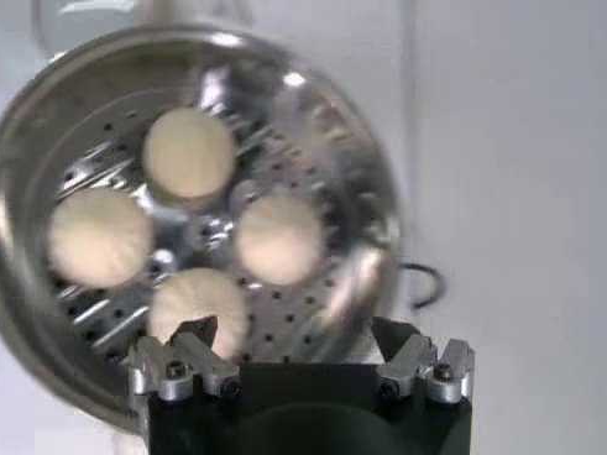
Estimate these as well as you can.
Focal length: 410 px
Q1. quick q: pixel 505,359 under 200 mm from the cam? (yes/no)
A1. No.

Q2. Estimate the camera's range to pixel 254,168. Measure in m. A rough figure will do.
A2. 0.37 m.

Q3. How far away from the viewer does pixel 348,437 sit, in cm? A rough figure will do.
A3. 13 cm.

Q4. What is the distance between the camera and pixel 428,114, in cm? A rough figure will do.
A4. 65 cm.

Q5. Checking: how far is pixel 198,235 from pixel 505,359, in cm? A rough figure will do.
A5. 46 cm.

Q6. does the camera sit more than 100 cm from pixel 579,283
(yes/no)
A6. No.

